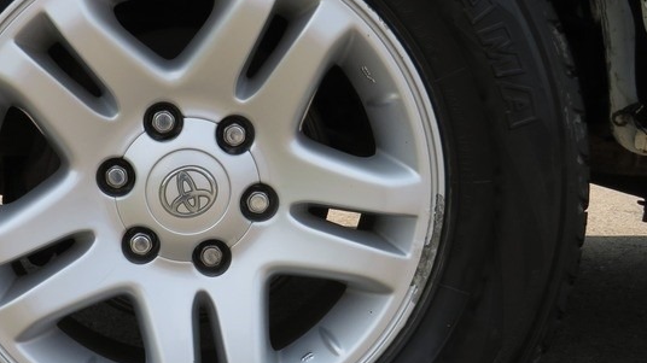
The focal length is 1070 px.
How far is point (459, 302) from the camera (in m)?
1.011
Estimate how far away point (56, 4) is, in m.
0.993
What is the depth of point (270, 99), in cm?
101.7
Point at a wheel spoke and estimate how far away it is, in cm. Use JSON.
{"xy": [336, 256], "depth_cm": 102.6}
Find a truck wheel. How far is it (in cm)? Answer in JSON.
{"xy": [185, 168], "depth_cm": 101.8}
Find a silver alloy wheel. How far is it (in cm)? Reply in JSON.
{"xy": [186, 189], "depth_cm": 101.8}
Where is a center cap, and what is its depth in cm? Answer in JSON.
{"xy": [187, 191], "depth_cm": 101.8}
